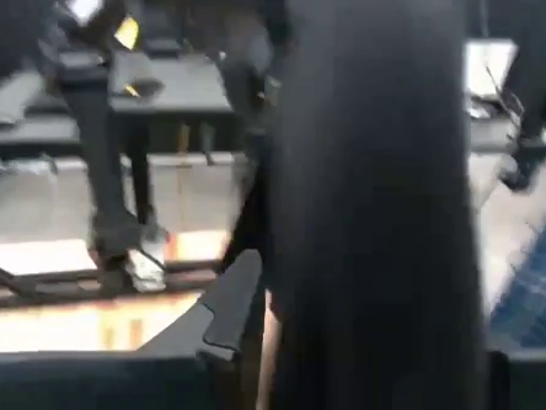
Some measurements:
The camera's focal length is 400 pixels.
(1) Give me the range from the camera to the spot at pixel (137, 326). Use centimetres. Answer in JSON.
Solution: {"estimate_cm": 65.8}
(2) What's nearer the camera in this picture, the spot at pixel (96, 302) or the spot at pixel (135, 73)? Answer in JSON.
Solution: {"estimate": "spot at pixel (96, 302)"}
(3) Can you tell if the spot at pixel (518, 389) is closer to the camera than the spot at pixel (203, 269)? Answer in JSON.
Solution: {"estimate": true}
